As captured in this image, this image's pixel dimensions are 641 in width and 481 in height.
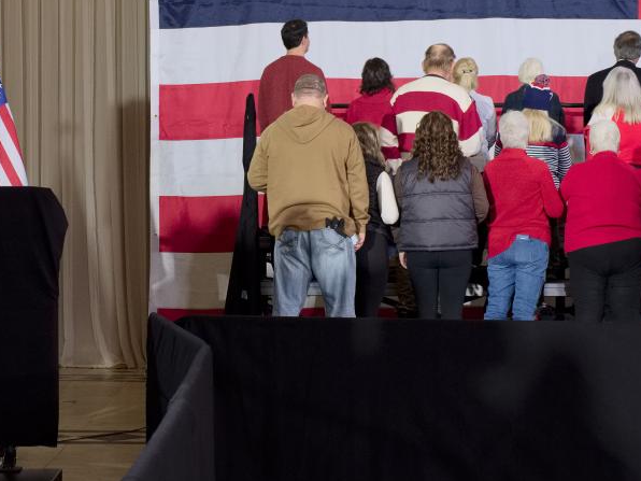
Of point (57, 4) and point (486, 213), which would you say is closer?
point (486, 213)

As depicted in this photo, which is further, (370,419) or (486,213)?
(486,213)

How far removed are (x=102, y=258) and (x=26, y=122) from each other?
137 cm

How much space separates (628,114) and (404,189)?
131cm

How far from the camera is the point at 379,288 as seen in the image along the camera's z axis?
8557 mm

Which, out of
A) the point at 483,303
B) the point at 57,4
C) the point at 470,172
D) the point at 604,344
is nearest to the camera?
the point at 604,344

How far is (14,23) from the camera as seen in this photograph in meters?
13.6

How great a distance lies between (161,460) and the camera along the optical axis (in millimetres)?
2362

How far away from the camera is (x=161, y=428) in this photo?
2.53 meters

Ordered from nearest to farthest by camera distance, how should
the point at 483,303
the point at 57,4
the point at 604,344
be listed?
the point at 604,344 → the point at 483,303 → the point at 57,4

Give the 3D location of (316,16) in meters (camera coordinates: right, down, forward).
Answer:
(-0.03, -1.43, 10.19)

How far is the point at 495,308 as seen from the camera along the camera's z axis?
27.5 feet

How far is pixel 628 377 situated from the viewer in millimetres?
6203

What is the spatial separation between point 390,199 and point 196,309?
7.34ft

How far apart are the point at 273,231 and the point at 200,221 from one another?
2.26 metres

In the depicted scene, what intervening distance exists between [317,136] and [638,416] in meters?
2.23

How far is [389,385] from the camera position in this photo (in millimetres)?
6251

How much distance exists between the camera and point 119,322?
13.9 m

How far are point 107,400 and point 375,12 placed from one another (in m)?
3.29

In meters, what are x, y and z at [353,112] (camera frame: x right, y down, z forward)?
(0.18, -0.71, 8.92)

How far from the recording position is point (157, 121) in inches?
396

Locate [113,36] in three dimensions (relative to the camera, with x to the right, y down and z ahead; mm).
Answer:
(-1786, -1772, 13637)

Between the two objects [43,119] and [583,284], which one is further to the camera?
[43,119]
